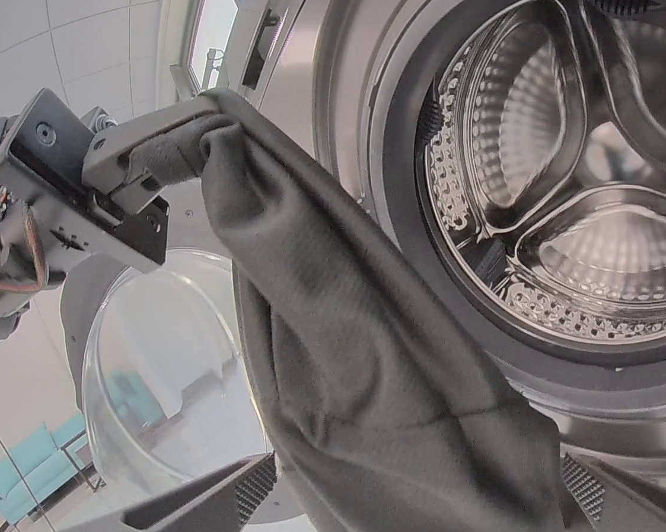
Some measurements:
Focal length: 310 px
the drum at (602, 166) z distance from camera: 0.303 m
the spot at pixel (282, 66) → the drum at (602, 166) length: 0.414 m
more distant of the spot at pixel (282, 66) / the spot at pixel (499, 250): the spot at pixel (499, 250)
deeper object, the spot at pixel (493, 86) vs the spot at pixel (436, 95): the spot at pixel (493, 86)
3D dist the spot at pixel (255, 92) to the spot at pixel (391, 122): 0.219 m
measured depth of the spot at pixel (391, 122): 0.237 m
